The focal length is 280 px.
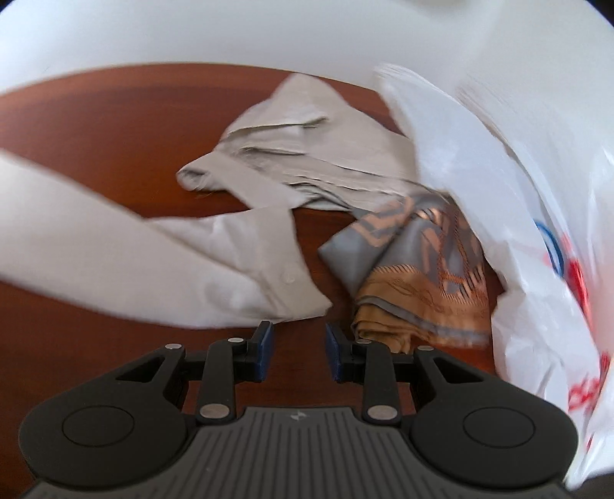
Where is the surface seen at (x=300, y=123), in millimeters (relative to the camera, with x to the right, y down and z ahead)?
(4, -144, 290)

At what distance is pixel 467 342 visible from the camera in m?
0.227

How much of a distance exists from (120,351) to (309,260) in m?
0.168

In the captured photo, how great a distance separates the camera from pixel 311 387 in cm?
18.5

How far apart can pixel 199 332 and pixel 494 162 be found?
296mm

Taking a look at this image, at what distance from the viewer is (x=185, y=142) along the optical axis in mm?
285

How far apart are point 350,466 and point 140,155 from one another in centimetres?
32.0

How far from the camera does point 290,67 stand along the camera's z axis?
460 millimetres

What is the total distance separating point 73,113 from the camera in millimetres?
271

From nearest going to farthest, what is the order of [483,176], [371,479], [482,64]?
[371,479]
[483,176]
[482,64]

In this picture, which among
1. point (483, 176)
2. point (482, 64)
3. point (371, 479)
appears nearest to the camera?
point (371, 479)

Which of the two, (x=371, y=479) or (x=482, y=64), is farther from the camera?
(x=482, y=64)

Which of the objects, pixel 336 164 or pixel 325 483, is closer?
pixel 325 483

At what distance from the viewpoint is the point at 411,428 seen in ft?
0.156

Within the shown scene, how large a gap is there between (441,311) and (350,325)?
3.61 inches

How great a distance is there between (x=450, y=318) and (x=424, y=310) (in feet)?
0.128

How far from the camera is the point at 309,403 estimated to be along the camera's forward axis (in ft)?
0.587

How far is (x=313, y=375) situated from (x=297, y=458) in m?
0.157

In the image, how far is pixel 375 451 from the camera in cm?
4.2

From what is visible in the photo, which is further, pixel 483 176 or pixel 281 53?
pixel 281 53

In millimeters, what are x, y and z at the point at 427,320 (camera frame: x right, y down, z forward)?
(112, 57, 219)

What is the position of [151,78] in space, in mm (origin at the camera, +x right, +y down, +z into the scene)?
(-234, -283, 351)

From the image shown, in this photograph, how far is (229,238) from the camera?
204 millimetres
